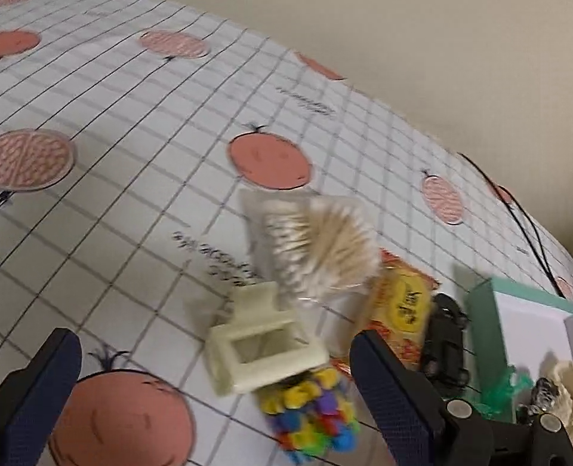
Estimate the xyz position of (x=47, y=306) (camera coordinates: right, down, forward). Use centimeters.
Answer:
(-12.0, 3.8, 15.5)

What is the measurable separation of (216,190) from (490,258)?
11.46 inches

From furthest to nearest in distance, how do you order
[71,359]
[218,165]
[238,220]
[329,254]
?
[218,165] > [238,220] > [329,254] > [71,359]

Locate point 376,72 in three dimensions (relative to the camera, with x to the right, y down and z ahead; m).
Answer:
(0.126, -0.208, 0.444)

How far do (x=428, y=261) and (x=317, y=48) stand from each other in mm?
309

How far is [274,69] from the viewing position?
37.8cm

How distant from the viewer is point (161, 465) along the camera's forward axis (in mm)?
138

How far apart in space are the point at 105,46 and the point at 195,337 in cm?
29.4

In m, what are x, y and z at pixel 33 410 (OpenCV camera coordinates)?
(-0.058, 0.043, 0.064)

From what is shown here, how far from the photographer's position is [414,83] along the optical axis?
440 mm

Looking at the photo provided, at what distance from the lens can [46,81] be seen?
0.240 m

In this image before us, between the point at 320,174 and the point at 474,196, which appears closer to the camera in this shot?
the point at 320,174

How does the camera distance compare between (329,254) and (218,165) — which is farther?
(218,165)

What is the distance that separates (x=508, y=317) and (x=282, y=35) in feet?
1.389

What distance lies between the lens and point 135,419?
14.5 centimetres

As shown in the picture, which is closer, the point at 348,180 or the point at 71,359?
the point at 71,359

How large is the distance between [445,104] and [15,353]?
0.522 m

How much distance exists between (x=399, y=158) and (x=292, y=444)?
30.4cm

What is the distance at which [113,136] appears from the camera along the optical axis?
23.5cm

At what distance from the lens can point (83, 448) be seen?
127mm

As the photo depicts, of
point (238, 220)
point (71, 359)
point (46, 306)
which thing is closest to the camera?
point (71, 359)

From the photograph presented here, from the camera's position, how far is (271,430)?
0.170 metres

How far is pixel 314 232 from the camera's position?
224 millimetres
